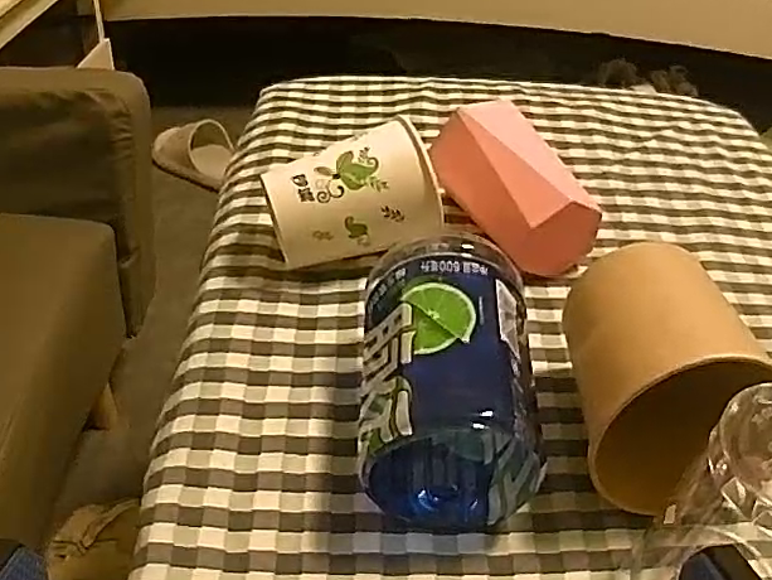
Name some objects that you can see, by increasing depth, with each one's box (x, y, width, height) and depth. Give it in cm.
blue plastic bottle: [359, 235, 186, 297], 25.5 cm
white paper cup: [262, 117, 183, 152], 36.9 cm
pink box: [429, 98, 173, 179], 39.9 cm
slipper: [152, 119, 82, 71], 142.5 cm

